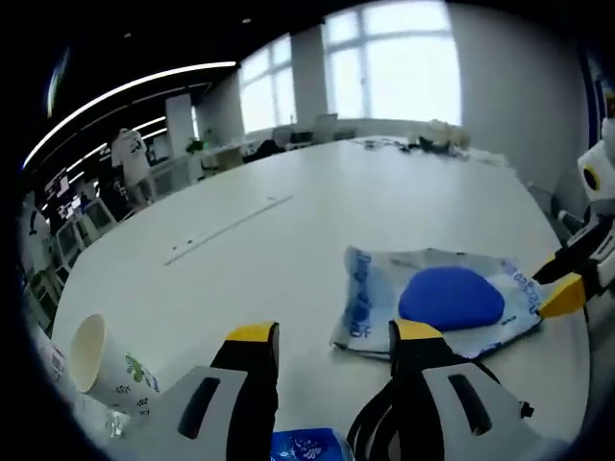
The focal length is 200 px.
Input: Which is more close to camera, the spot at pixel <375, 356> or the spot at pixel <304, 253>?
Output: spot at pixel <375, 356>
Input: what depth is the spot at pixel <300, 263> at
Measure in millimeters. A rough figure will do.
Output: 240
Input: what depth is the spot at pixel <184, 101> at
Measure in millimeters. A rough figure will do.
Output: 3446
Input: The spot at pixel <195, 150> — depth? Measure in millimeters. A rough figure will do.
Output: 2599
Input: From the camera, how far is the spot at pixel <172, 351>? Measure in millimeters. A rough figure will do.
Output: 130
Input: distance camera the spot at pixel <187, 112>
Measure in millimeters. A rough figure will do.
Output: 3648
